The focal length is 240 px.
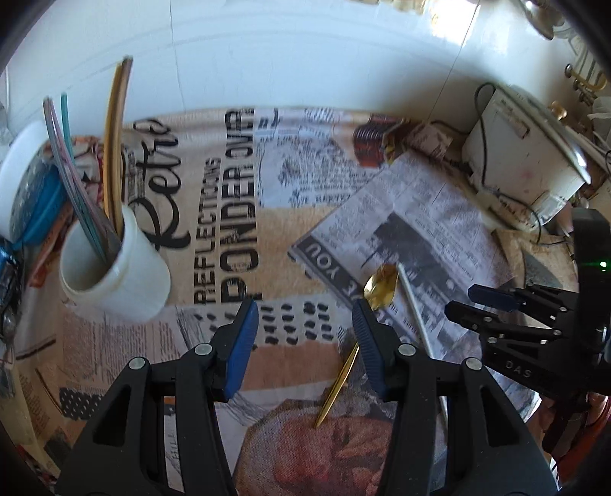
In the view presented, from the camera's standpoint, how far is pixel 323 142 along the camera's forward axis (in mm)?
350

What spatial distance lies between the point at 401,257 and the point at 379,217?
5.9 centimetres

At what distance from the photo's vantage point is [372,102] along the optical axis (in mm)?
329

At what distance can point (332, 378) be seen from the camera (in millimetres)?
191

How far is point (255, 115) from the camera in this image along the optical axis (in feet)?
0.94

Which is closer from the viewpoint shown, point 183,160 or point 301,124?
point 183,160

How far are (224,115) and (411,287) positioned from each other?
32.7cm

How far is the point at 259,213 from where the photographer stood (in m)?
0.27

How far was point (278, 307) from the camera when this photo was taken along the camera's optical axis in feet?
0.72

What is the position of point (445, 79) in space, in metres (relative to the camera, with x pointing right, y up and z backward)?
(0.249, 0.296, -0.283)

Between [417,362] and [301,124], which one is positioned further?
[301,124]

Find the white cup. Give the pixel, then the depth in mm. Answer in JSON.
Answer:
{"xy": [114, 274], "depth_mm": 121}

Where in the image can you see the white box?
[523, 152]

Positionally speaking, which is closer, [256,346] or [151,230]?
[256,346]

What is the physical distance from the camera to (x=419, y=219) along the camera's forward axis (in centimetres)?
29.4

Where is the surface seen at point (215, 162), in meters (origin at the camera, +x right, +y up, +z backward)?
(-0.129, 0.119, -0.302)

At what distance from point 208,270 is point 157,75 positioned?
0.936 ft

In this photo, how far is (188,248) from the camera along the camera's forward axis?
0.23 meters

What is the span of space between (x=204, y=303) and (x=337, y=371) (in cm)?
14.3

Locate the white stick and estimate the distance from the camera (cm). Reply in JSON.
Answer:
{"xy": [416, 309], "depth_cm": 22.9}

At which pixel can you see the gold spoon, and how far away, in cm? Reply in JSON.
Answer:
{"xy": [382, 282], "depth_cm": 23.2}
